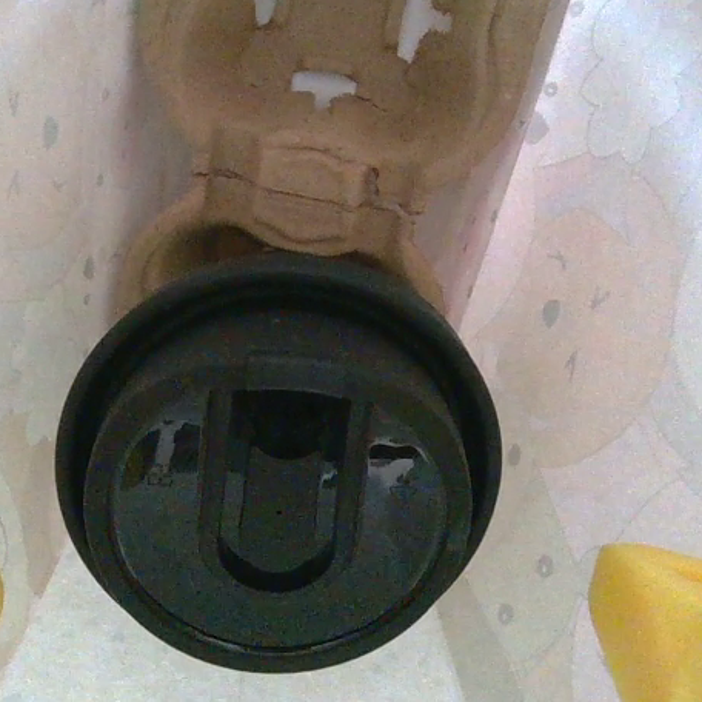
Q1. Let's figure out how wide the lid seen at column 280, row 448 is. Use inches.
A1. 3.2

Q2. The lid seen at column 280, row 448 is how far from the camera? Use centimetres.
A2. 10.3

